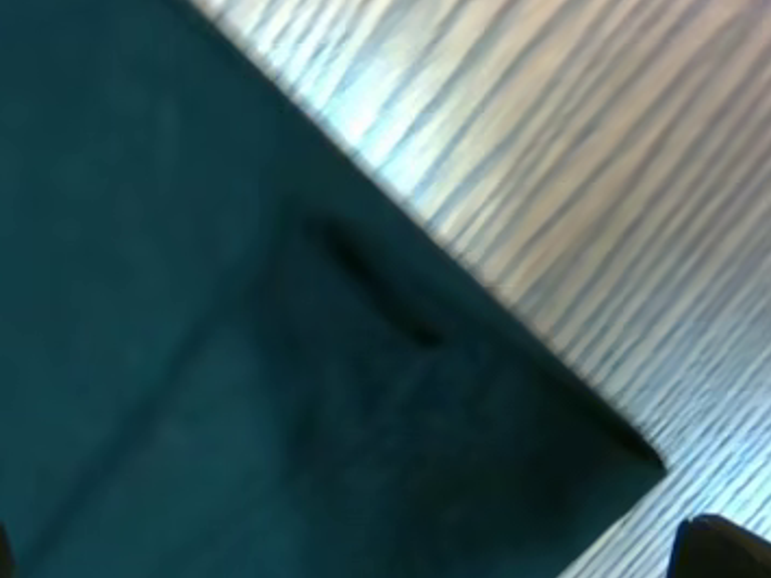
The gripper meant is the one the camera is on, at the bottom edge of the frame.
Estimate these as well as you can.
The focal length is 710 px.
* **L/R of the black fabric seen at column 48, row 296 w.r.t. gripper:** Left
* **fingertip approach distance the black fabric seen at column 48, row 296:** 0.117 meters
